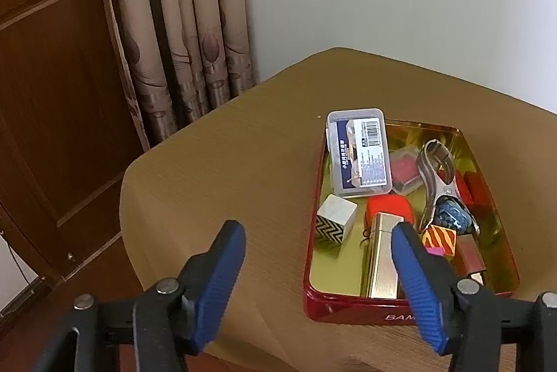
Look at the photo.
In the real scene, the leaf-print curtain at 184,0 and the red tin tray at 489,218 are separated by 840 mm, point to point.
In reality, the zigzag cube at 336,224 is 36 mm wide.
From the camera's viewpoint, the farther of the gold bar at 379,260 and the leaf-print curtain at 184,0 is the leaf-print curtain.
